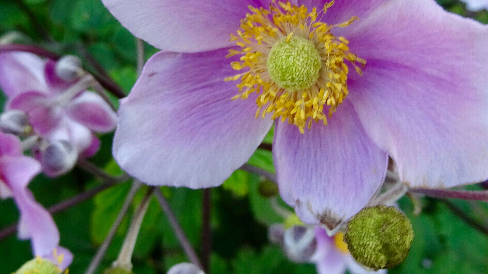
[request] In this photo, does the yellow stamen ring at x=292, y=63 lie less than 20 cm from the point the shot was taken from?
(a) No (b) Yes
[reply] b
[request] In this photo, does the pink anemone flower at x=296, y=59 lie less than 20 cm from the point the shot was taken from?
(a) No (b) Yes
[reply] b
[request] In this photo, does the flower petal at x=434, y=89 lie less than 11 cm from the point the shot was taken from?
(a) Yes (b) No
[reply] a
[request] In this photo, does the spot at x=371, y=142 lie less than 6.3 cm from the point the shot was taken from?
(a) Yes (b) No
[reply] b
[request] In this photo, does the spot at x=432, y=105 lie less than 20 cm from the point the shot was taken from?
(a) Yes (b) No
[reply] a
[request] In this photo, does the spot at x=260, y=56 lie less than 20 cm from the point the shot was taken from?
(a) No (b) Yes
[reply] b
